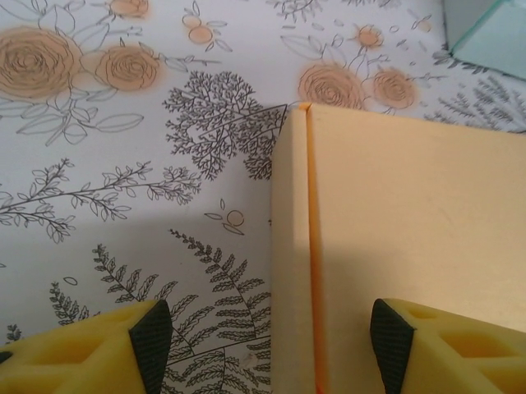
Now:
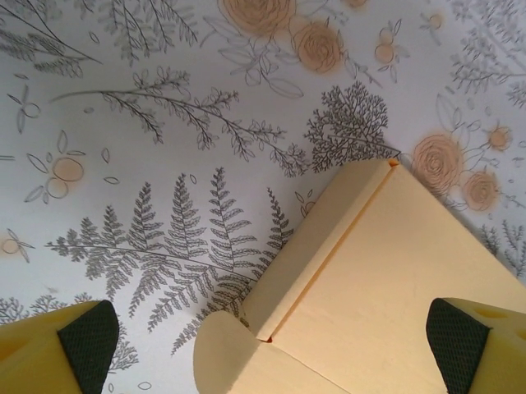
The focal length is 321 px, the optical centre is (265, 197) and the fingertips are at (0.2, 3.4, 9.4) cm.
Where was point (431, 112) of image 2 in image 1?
[287, 54]
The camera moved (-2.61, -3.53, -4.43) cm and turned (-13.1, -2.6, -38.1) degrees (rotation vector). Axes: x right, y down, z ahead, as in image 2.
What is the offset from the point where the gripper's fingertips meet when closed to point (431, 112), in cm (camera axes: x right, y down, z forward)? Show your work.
Same point in image 1: (287, 54)
Lens distortion: small
Corrected for the turn = (287, 54) rotated by (13.1, 2.6, 38.1) degrees = (426, 16)
Shift in y = 16 - 112 = -96 px
Pixels from centre = 16 - 197 = -181 px
Depth = (focal length * move down - pixels from centre * move ahead) / shift = (321 * (-3.53) - (-181) * (-4.43)) / (-96) = (-1133.13 - 801.83) / (-96) = -1934.96 / (-96) = 20.2 cm
Right of the camera = (x - centre x) * depth / focal length = (431 - 265) * 20.2 / 321 = 10.4 cm
Down from the camera = (y - centre y) * depth / focal length = (112 - 197) * 20.2 / 321 = -5.3 cm
From the fingertips = (right, down, depth) - fingertips = (10.4, -5.3, 20.2) - (0.2, 3.4, 9.4) = (10.2, -8.7, 10.8) cm
Would closing now pinch that exact spot? no
